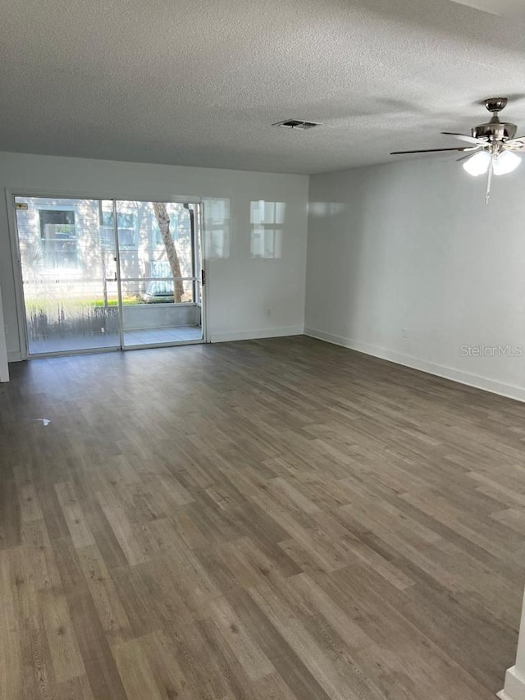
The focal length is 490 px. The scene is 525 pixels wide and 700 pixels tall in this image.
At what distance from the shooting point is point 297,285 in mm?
8055

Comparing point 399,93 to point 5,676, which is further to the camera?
point 399,93

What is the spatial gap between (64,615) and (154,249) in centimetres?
560

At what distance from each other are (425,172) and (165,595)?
5.28 metres

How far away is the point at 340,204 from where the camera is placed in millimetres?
7102

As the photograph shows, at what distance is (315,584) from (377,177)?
5451 millimetres

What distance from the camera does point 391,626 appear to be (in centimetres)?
202

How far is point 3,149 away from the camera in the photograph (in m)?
5.58

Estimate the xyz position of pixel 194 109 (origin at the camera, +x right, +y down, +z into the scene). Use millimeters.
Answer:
(-503, -1788, 3654)

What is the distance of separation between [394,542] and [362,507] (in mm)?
368

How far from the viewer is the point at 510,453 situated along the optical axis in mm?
3705

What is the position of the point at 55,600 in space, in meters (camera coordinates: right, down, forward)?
(-0.91, 1.09, 2.15)

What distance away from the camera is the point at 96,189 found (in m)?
6.35

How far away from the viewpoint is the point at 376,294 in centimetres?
663

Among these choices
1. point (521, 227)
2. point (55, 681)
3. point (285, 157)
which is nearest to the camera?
point (55, 681)

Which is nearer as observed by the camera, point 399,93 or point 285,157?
point 399,93

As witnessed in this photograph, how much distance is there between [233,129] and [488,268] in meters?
2.94

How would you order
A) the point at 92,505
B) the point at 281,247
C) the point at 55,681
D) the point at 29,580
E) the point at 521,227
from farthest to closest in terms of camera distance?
the point at 281,247, the point at 521,227, the point at 92,505, the point at 29,580, the point at 55,681

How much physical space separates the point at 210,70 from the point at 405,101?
142 cm

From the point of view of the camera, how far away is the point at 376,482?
323 cm

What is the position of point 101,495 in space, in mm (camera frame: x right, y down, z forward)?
(-996, 898, 3037)

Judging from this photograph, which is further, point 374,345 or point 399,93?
point 374,345

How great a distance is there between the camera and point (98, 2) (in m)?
2.03
